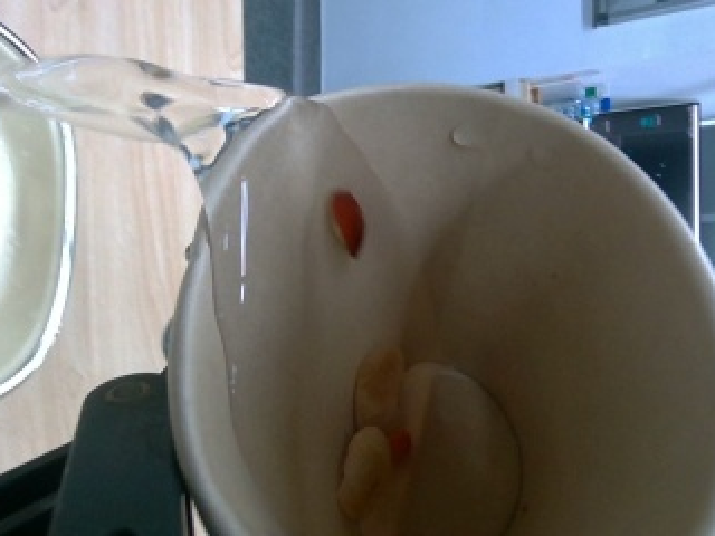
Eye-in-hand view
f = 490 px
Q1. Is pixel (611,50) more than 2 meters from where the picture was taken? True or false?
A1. false

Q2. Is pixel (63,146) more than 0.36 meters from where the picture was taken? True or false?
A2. false

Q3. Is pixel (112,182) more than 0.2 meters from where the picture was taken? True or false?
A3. true

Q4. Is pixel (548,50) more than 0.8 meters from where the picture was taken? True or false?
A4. true

